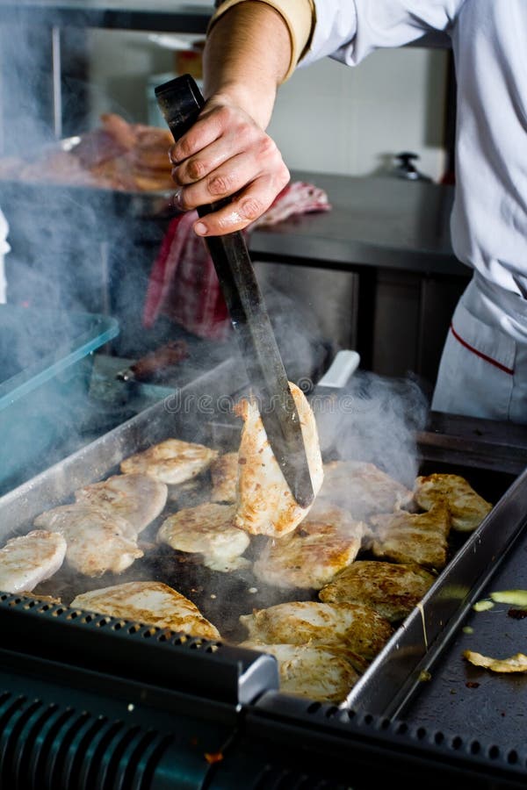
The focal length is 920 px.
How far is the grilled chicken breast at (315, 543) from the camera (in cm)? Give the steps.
Endpoints: (267, 585), (354, 519)
Actual span ≈ 24.2 cm
Apparent span = √((354 - 267)² + (585 - 519)²) = 109 px
Distance = focal length · actual span / apparent span = 920 · 24.2 / 109 = 204.3 cm
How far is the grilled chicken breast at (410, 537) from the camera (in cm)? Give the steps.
Endpoints: (372, 537), (448, 537)
Actual span ≈ 17.4 cm
Apparent span = 448 - 372 = 76 px
Distance = focal length · actual span / apparent span = 920 · 17.4 / 76 = 210.6 cm
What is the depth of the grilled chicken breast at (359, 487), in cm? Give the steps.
Endpoints: (324, 464), (405, 506)
Actual span ≈ 22.8 cm
Apparent span = √((405 - 324)² + (506 - 464)²) = 91 px
Distance = focal length · actual span / apparent span = 920 · 22.8 / 91 = 230.5 cm
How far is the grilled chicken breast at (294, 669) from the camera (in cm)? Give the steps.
Endpoints: (241, 646), (357, 672)
Actual span ≈ 20.5 cm
Apparent span = √((357 - 241)² + (672 - 646)²) = 119 px
Distance = focal length · actual span / apparent span = 920 · 20.5 / 119 = 158.5 cm
